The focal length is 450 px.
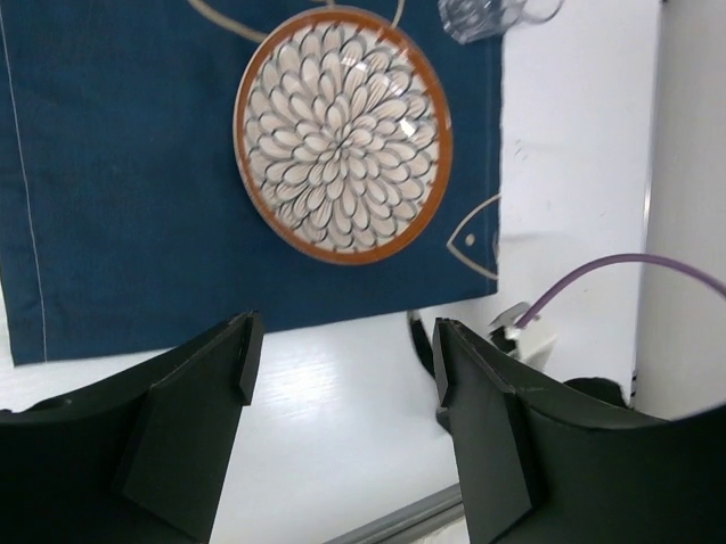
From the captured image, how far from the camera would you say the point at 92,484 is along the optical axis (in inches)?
2.52

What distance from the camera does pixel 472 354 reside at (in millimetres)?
107

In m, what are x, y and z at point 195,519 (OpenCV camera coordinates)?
(-0.039, 0.057, 0.101)

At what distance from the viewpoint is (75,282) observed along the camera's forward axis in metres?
0.312

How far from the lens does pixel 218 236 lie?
1.178ft

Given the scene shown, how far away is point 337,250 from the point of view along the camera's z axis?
385 mm

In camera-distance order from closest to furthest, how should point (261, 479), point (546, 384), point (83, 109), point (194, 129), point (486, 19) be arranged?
1. point (546, 384)
2. point (83, 109)
3. point (194, 129)
4. point (261, 479)
5. point (486, 19)

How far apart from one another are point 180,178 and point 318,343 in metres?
0.187

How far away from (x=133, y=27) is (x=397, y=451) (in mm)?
455

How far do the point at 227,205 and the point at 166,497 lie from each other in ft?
0.979

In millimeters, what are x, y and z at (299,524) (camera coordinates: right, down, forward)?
(-63, 249, 435)

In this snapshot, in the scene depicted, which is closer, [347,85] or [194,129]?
[194,129]

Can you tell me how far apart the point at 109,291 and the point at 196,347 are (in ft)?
0.839

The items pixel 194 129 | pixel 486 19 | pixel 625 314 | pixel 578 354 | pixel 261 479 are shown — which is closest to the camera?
pixel 194 129

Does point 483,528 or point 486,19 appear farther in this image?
point 486,19

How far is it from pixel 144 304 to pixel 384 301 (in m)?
0.219

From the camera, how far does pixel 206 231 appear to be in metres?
0.354

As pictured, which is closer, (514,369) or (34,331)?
(514,369)

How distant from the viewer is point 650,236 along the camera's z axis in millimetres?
707

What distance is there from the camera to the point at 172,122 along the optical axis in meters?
0.332

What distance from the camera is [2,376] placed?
29.8 centimetres

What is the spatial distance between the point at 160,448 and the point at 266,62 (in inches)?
12.43

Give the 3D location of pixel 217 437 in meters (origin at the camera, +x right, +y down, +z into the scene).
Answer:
(-0.038, 0.043, 0.115)
